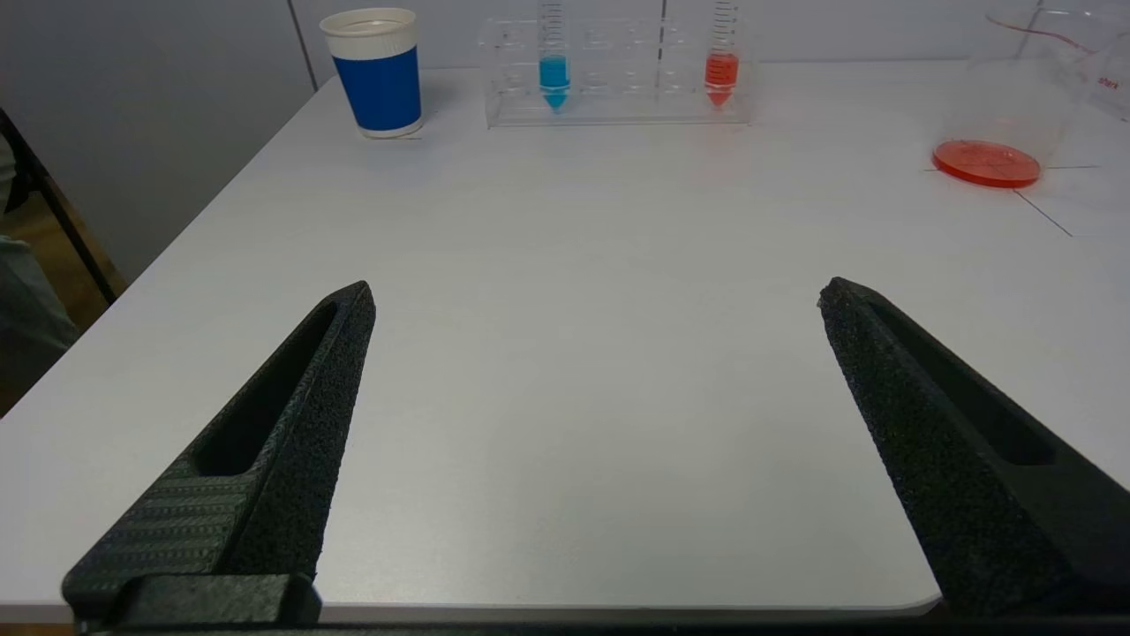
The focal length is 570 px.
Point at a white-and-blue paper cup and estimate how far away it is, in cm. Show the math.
Pixel: (371, 34)
Opposite edges: (340, 76), (418, 70)
Size in the image = sqrt((418 - 340)^2 + (76 - 70)^2) = 78 px
Physical size: about 6.4 cm
Distance = focal length * physical size / size in the image = 570 * 6.4 / 78 = 46.8 cm
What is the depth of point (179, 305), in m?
0.34
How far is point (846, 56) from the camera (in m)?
0.64
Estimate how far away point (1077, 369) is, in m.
0.28
